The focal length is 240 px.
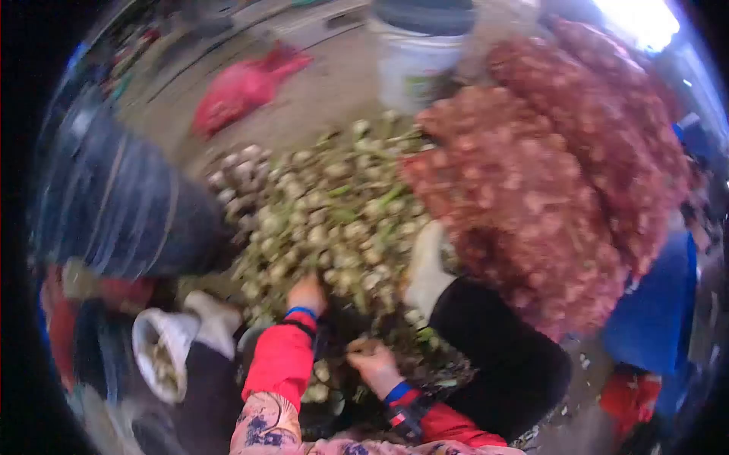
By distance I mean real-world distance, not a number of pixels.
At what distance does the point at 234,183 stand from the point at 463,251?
2.531ft

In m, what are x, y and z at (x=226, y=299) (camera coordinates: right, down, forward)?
(-0.528, 0.218, 0.627)

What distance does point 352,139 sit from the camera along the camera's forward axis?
0.733 m

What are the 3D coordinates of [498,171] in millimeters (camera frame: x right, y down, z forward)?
(235, -131, 441)

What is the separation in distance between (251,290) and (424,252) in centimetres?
52.5

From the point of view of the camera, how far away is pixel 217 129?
2.470 feet

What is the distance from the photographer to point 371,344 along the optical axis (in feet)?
1.362

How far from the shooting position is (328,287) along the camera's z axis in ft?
1.913

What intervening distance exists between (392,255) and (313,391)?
17.44 inches

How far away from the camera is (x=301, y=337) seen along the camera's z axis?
1.178 ft

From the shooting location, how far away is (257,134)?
74.2cm

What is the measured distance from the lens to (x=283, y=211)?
2.030ft

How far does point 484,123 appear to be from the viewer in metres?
0.440

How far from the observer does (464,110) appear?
470mm

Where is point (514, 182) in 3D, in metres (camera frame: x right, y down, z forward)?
(0.261, -0.106, 0.421)
